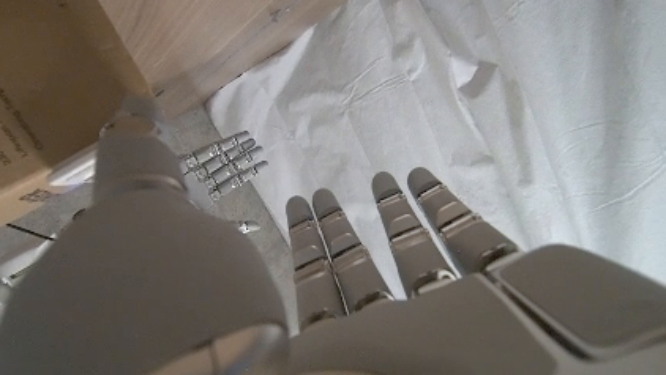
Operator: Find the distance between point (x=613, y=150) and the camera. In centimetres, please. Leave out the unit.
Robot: 61.4
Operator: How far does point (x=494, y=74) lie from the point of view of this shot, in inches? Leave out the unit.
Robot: 26.3
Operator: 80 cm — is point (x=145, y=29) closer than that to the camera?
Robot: Yep.
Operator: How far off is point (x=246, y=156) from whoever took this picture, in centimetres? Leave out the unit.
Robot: 57.3
